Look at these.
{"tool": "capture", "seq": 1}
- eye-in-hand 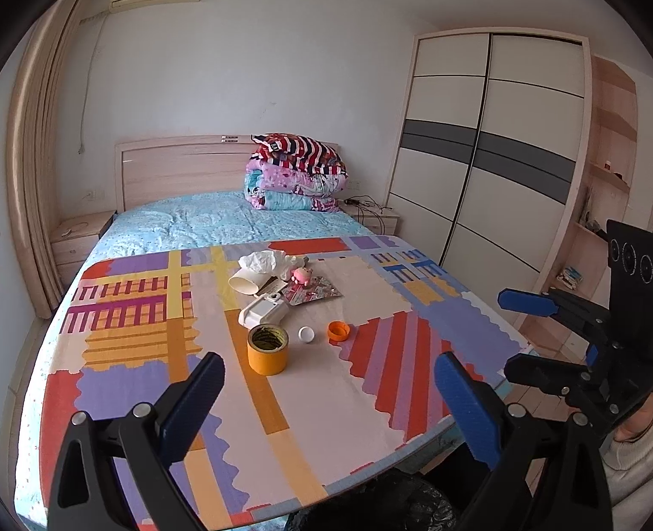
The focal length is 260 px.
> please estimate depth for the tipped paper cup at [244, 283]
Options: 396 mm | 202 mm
396 mm
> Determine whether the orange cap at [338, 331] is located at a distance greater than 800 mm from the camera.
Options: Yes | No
No
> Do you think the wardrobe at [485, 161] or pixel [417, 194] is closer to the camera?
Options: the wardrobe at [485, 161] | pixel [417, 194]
the wardrobe at [485, 161]
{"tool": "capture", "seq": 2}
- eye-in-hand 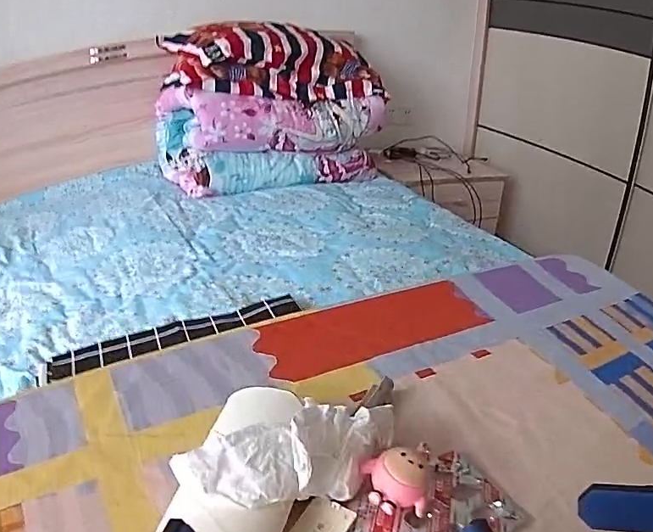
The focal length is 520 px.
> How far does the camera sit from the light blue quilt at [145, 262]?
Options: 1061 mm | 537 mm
1061 mm
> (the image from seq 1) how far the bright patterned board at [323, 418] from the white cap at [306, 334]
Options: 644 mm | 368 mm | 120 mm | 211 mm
120 mm
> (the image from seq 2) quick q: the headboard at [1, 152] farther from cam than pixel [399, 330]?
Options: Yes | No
Yes
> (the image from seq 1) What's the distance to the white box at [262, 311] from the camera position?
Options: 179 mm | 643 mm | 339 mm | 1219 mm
339 mm
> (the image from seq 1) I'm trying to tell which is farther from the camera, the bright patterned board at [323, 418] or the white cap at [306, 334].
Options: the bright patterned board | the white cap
the white cap
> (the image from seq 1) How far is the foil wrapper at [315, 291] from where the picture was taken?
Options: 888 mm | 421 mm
421 mm
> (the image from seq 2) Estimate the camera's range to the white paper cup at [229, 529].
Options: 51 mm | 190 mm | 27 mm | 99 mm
190 mm
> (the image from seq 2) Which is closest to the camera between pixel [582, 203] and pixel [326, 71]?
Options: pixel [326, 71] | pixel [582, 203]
pixel [326, 71]
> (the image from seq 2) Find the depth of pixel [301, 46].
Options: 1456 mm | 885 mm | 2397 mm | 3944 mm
1456 mm
